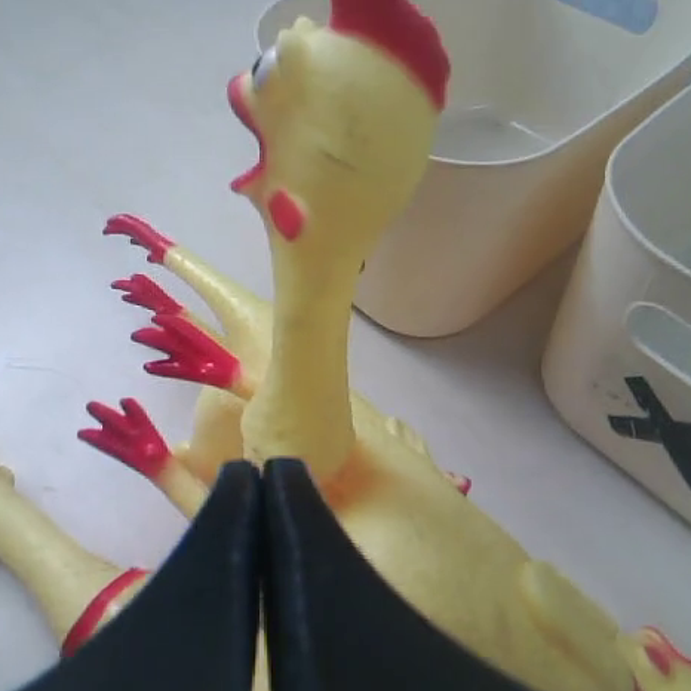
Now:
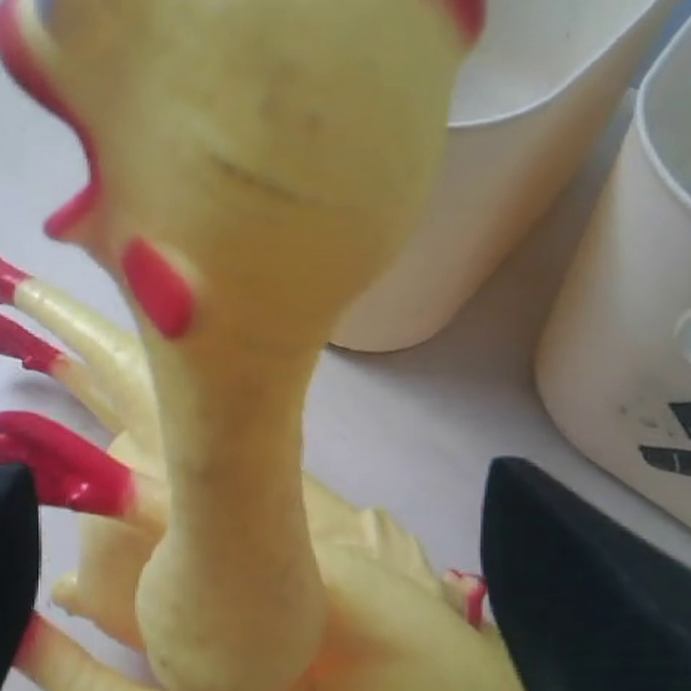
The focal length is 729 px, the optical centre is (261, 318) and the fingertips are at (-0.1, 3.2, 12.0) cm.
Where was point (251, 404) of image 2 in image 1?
[324, 281]
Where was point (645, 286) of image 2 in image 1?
[605, 287]
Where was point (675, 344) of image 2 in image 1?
[624, 329]
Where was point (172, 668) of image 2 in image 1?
[259, 453]
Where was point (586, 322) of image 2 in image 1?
[571, 318]
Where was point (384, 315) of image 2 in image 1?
[421, 305]
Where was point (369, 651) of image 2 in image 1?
[377, 476]
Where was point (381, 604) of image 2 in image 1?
[389, 452]
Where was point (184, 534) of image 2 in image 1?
[279, 367]
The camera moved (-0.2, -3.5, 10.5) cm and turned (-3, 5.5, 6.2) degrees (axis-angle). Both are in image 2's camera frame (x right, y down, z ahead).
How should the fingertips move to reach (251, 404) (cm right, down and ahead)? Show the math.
Match in image 1: (324, 281)
Lens distortion: small
With the camera's turn undone = (324, 281) rotated by (3, -5.5, -6.2) degrees = (248, 240)
Parallax in y = 240 - 404 = -164 px
Pixels from centre = 240 - 318 = -78 px
Depth = (focal length * move down - pixels from centre * move ahead) / parallax = (729 * (-3.5) - (-78) * 10.5) / (-164) = (-2551.5 - (-819)) / (-164) = -1732.5 / (-164) = 10.6 cm
Right of the camera = (x - centre x) * depth / focal length = (251 - 261) * 10.6 / 729 = -0.1 cm
Down from the camera = (y - centre y) * depth / focal length = (404 - 318) * 10.6 / 729 = 1.3 cm
From the fingertips = (right, down, depth) - fingertips = (-0.1, 1.3, 10.6) - (-0.1, 3.2, 12.0) = (0.0, -1.9, -1.4) cm
Would the fingertips close on that exact spot? no
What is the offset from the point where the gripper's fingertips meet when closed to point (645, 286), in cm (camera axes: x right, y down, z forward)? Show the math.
Match in image 1: (605, 287)
Lens distortion: small
With the camera's turn undone = (605, 287) rotated by (3, -5.5, -6.2) degrees = (517, 219)
Parallax in x = 517 - 645 = -128 px
Pixels from centre = 517 - 261 = 256 px
Depth = (focal length * move right - pixels from centre * move ahead) / parallax = (729 * (-0.2) - 256 * 10.5) / (-128) = (-145.8 - 2688) / (-128) = -2833.8 / (-128) = 22.1 cm
Right of the camera = (x - centre x) * depth / focal length = (645 - 261) * 22.1 / 729 = 11.6 cm
Down from the camera = (y - centre y) * depth / focal length = (286 - 318) * 22.1 / 729 = -1.0 cm
From the fingertips = (right, down, depth) - fingertips = (11.6, -1.0, 22.1) - (-0.1, 3.2, 12.0) = (11.7, -4.2, 10.1) cm
Would the fingertips close on that exact spot? no
